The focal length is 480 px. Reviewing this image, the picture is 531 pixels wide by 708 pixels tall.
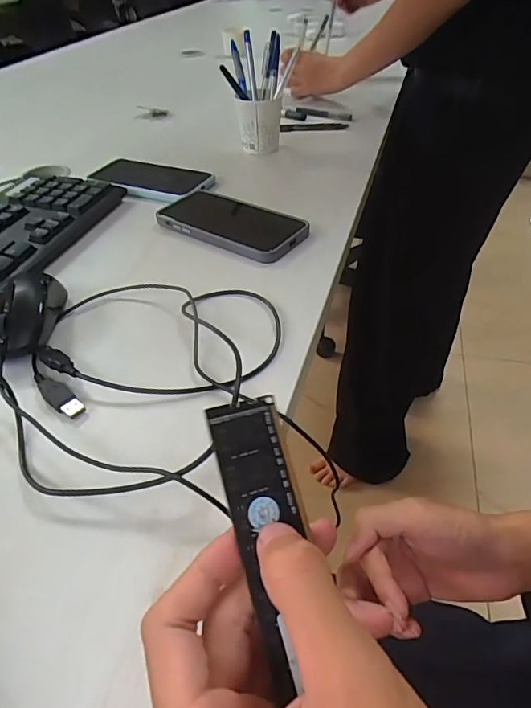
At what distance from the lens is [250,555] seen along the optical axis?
181 mm

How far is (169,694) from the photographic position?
147 millimetres

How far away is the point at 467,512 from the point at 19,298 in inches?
14.86

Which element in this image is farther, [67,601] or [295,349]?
[295,349]

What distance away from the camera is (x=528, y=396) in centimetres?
132.1

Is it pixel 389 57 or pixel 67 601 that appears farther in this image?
pixel 389 57

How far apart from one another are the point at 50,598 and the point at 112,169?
0.532 meters

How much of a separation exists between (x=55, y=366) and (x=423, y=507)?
279mm

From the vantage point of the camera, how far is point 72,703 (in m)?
0.206

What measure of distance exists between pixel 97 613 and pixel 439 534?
0.688 ft

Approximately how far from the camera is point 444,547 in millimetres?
313

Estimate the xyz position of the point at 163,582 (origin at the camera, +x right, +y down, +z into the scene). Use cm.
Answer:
(-5.3, 11.8, 24.6)

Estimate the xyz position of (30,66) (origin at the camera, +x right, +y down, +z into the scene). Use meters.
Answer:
(-0.601, -0.735, 1.225)

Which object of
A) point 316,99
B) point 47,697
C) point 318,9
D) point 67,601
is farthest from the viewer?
point 318,9

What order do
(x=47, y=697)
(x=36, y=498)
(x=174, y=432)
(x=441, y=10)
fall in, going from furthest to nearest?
1. (x=441, y=10)
2. (x=174, y=432)
3. (x=36, y=498)
4. (x=47, y=697)

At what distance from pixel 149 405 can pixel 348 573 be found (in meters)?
0.183

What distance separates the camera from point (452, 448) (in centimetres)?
119.6

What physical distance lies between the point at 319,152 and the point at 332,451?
2.552ft

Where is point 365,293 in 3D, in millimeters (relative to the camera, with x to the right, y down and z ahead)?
(199, -119, 946)

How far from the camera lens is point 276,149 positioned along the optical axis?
0.696m

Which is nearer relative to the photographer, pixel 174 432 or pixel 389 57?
pixel 174 432

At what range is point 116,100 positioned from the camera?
117.3 cm

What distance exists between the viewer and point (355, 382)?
1.164 m
